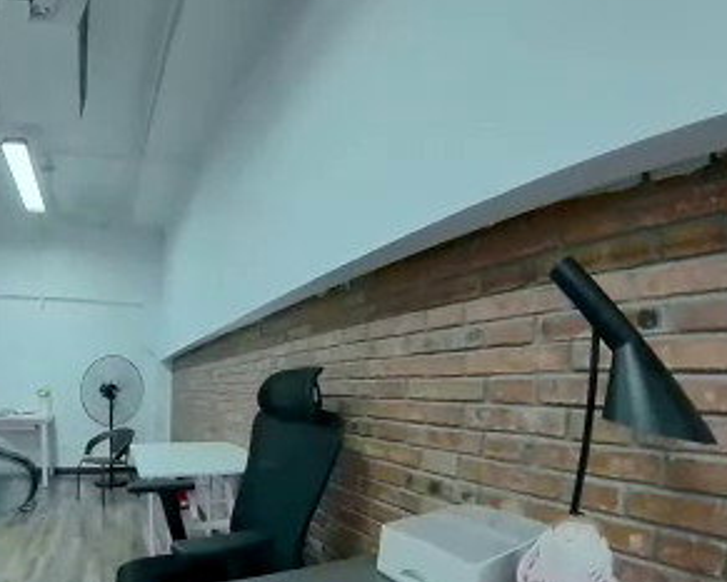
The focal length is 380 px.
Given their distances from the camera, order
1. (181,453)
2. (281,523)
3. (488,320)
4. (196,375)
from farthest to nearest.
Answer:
(196,375), (181,453), (281,523), (488,320)

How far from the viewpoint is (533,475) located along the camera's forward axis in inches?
26.85

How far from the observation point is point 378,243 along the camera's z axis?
0.99m

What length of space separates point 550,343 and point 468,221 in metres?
0.30

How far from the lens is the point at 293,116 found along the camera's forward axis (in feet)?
5.03

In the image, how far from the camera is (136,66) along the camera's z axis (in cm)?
215.2

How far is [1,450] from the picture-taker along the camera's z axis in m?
0.12

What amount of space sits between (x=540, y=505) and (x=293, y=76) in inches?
68.36

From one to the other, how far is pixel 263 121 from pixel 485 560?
1.95 m

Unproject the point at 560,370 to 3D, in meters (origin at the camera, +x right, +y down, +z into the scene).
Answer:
(0.380, 0.134, 0.702)

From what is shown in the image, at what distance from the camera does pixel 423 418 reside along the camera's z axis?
3.093 ft

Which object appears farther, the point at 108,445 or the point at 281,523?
the point at 108,445

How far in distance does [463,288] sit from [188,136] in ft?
9.37

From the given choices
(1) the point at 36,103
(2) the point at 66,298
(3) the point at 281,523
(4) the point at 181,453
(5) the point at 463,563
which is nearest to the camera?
(5) the point at 463,563

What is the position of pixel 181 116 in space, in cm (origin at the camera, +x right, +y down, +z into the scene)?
(-130.2, -140.9, 267.5)

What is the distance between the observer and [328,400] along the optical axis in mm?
1305

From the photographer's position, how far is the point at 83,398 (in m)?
3.03

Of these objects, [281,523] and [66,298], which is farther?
[66,298]

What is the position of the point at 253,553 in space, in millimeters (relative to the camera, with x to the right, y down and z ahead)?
(-225, 578, 675)

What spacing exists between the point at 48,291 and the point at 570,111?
4.70 m

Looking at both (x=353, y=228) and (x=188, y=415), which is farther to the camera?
(x=188, y=415)

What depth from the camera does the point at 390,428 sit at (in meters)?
1.03

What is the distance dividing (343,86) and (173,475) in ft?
4.86
